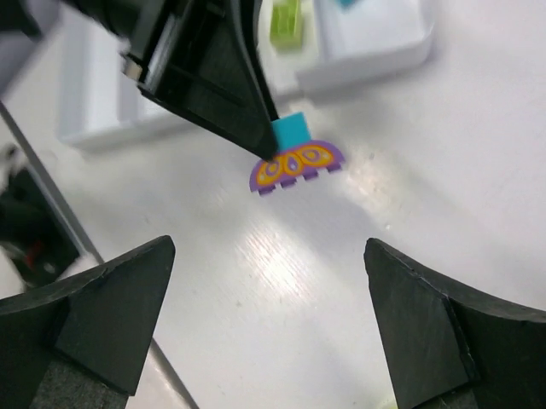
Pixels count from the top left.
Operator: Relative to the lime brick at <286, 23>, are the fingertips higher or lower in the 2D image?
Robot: lower
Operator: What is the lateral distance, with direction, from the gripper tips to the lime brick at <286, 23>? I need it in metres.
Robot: 0.010 to the right
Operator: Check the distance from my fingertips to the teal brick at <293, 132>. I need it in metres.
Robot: 0.083
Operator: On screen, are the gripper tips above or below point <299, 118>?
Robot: below
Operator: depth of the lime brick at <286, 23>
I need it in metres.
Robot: 0.367
